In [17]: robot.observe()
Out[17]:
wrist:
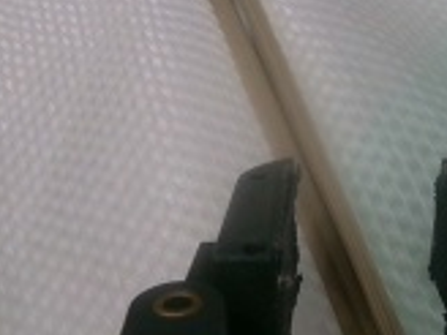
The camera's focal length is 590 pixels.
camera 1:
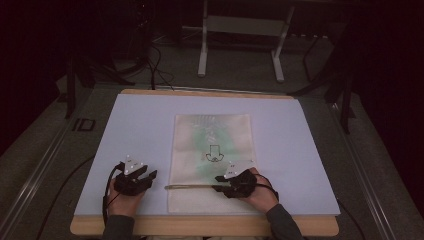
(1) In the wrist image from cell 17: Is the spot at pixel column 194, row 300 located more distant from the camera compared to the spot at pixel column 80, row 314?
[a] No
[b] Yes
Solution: a
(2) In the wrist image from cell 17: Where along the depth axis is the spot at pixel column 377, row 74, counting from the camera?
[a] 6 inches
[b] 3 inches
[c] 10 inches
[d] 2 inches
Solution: a
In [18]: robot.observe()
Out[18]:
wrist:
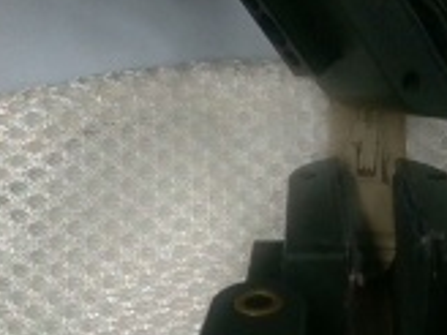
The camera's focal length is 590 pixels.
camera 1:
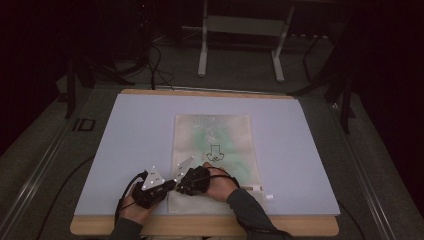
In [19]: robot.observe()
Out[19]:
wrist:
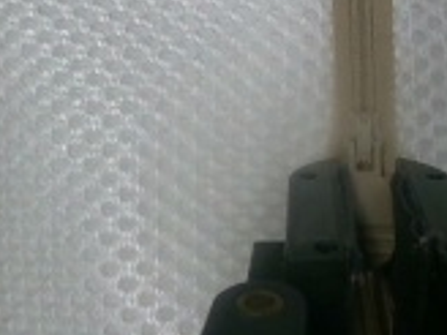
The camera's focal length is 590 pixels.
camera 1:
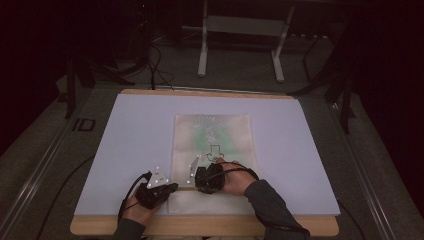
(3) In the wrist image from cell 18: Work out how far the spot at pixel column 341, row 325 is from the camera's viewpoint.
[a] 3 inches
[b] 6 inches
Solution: a
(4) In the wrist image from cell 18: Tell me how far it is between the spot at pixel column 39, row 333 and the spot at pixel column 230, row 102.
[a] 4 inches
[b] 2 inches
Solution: b
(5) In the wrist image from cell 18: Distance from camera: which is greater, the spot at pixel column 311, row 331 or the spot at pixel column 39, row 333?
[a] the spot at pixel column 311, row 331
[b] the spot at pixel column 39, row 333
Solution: b
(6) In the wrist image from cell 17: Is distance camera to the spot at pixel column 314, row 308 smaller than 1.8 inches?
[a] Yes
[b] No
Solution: b
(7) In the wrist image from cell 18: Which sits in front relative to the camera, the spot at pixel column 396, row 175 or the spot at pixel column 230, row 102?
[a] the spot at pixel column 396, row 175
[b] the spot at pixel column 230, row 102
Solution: a
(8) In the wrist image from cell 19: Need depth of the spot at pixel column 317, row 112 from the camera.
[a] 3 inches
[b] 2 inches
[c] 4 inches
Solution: c
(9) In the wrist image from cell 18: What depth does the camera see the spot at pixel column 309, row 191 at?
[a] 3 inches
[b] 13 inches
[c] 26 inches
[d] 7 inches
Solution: a
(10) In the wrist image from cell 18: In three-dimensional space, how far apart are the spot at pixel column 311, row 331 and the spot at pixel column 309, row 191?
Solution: 1 inch
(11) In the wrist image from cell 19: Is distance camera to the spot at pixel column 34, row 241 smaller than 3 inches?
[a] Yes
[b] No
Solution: b
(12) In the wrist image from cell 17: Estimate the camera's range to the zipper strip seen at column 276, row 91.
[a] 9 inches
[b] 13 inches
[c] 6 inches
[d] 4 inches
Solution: c
